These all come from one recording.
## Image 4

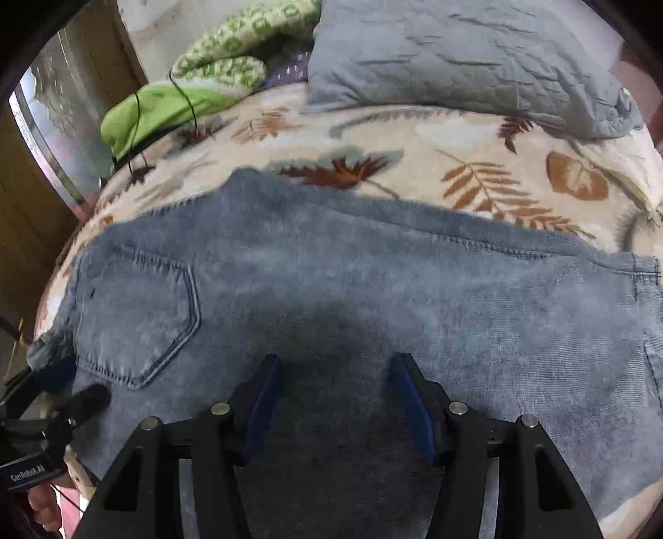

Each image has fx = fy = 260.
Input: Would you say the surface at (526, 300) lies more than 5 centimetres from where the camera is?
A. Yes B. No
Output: A
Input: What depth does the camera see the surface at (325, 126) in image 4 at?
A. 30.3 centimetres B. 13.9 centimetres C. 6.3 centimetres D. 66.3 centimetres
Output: A
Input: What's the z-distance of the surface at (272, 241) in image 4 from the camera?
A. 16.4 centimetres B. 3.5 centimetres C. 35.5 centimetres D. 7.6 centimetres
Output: A
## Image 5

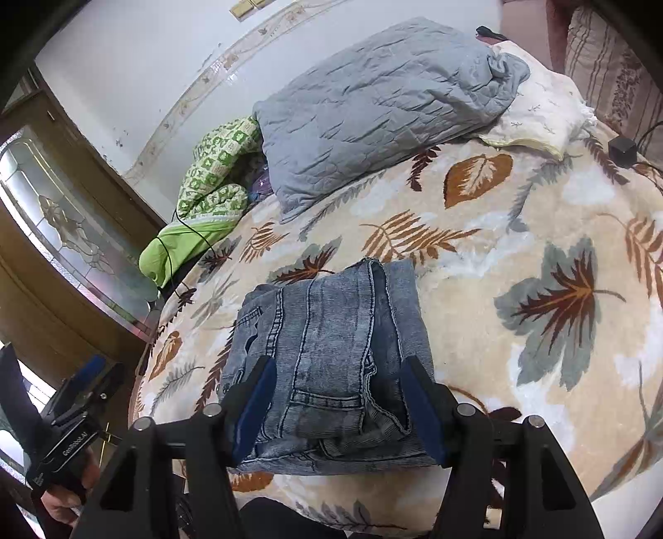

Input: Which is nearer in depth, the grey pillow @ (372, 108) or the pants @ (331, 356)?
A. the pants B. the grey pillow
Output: A
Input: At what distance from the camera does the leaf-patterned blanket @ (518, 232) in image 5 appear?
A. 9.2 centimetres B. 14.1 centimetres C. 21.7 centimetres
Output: C
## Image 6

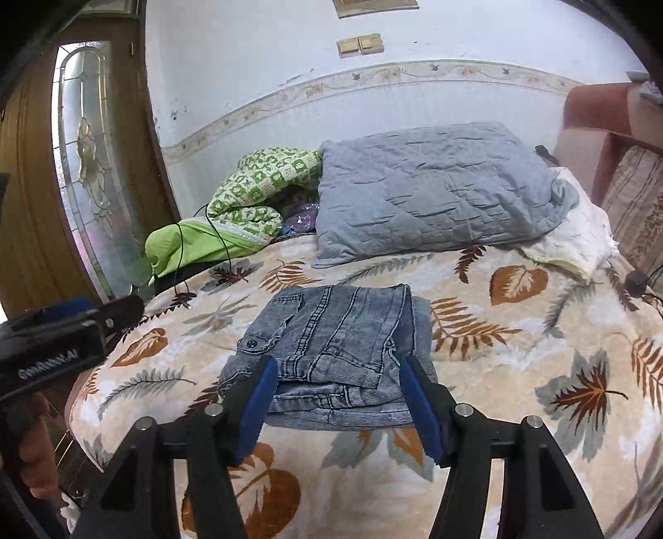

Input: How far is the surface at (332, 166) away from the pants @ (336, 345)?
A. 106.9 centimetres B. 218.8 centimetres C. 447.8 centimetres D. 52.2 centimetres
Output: D
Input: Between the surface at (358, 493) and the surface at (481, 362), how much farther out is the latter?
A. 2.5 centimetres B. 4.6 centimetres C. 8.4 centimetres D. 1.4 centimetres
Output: C
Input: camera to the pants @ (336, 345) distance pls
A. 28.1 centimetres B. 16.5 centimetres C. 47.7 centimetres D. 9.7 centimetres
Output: A
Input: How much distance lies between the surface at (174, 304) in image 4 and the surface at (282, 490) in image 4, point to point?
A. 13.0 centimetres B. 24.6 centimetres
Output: A
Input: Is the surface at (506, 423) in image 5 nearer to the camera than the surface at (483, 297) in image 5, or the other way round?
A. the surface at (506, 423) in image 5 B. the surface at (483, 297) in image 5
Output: A
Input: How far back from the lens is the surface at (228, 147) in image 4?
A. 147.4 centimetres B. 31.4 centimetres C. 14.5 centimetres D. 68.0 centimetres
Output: B
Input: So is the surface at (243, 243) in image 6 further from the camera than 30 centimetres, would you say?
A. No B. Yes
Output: B
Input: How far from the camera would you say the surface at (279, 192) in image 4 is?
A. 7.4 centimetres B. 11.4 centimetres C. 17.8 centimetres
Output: C
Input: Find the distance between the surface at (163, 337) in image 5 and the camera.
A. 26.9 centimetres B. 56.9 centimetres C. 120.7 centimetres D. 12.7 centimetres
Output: B
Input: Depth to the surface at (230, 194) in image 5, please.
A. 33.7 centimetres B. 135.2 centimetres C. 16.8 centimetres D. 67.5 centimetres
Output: D
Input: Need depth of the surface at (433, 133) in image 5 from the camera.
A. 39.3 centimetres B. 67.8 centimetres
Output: A
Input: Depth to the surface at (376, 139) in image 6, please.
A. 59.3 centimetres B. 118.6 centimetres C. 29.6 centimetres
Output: A
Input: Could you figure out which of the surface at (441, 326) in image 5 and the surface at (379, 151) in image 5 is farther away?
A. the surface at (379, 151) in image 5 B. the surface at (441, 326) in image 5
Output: A
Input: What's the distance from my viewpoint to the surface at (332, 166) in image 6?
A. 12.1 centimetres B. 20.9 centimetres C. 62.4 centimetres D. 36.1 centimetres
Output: C
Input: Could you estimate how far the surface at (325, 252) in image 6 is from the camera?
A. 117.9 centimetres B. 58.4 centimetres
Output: B
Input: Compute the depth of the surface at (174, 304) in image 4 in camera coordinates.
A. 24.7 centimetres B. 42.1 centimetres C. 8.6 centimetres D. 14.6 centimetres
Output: D
